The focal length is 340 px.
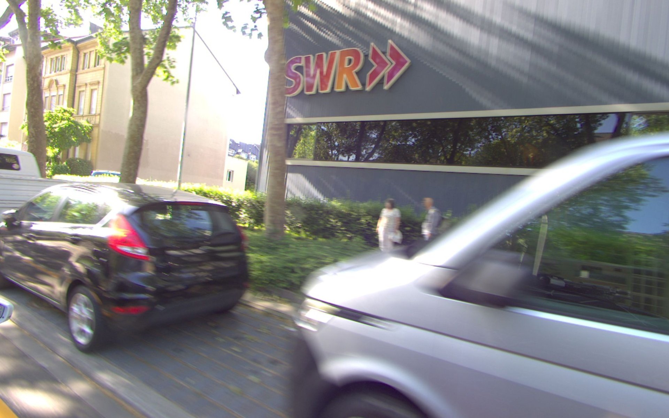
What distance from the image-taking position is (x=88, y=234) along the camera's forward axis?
310cm

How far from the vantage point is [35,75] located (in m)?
11.8

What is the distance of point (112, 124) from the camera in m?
27.0

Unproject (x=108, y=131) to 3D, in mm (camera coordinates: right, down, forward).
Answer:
(-17762, -6518, 26815)

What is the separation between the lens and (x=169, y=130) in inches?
1225

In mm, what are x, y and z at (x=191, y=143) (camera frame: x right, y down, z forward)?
(-13939, -6922, 33125)

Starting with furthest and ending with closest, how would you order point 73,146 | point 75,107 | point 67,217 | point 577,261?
1. point 75,107
2. point 73,146
3. point 67,217
4. point 577,261

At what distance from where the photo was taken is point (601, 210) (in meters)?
1.23

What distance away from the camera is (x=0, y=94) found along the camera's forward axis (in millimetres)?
34836

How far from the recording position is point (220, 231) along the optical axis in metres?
3.66

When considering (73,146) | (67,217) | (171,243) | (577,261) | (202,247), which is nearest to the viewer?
(577,261)

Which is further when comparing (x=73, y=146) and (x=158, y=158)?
(x=158, y=158)

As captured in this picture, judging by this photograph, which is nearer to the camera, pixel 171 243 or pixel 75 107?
pixel 171 243

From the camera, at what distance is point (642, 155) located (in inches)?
47.7

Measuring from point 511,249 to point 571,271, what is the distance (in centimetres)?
24

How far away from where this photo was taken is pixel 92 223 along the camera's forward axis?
356 centimetres

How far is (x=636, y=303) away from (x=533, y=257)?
5.78ft

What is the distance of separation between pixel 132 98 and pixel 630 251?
10.8 m

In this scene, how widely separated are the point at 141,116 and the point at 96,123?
22271mm

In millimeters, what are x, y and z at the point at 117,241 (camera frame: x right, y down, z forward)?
(-1878, 196, 2955)

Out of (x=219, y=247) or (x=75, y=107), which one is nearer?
(x=219, y=247)

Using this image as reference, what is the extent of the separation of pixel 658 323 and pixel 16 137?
46854 mm

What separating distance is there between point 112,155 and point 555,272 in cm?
3223
